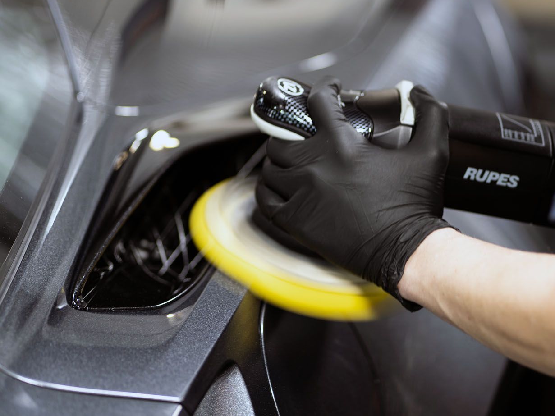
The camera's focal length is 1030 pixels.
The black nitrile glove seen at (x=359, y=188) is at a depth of 0.761 m.
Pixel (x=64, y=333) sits 0.721 m from the camera.
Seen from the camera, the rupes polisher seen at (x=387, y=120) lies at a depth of 0.804 m.
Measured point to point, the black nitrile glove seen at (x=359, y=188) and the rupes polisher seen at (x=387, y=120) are 0.071 m apart.
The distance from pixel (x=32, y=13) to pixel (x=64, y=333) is 0.332 m.
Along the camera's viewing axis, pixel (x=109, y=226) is 0.799 m out.
